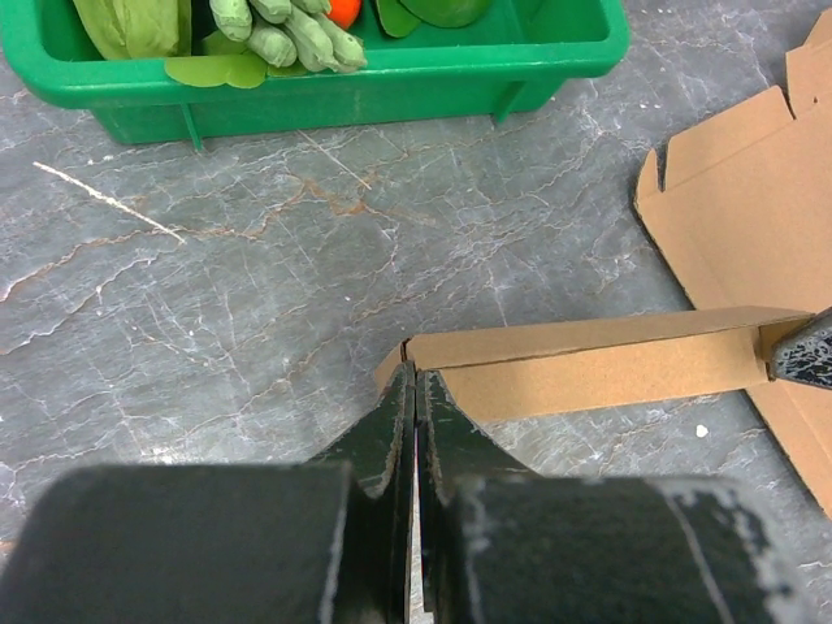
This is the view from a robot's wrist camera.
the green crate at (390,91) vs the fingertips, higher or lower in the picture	higher
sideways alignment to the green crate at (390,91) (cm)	1.2 left
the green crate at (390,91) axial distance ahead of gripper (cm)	13.8
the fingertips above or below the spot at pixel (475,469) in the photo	above
